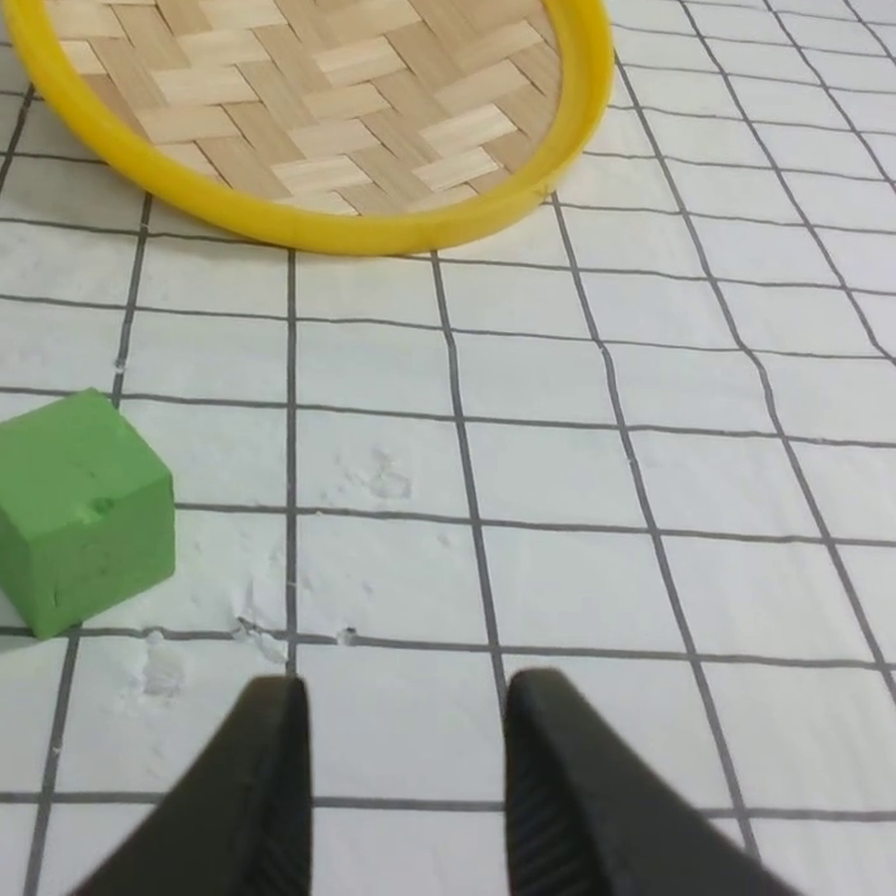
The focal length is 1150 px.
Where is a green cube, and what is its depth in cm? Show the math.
Location: (62, 473)
Edges: (22, 415), (119, 601)
Size in pixels = sqrt((119 - 22)^2 + (601 - 415)^2) = 210 px
Physical size ≈ 4.7 cm
Distance from the camera = focal length * physical size / size in pixels = 1150 * 4.7 / 210 = 25.7 cm
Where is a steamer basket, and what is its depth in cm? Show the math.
Location: (355, 118)
Edges: (62, 119), (598, 119)
Size in pixels = 598 - 62 = 536 px
Physical size ≈ 19.1 cm
Distance from the camera = focal length * physical size / size in pixels = 1150 * 19.1 / 536 = 41.0 cm
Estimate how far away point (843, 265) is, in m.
0.410
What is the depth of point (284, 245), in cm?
37.3
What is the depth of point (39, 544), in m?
0.233
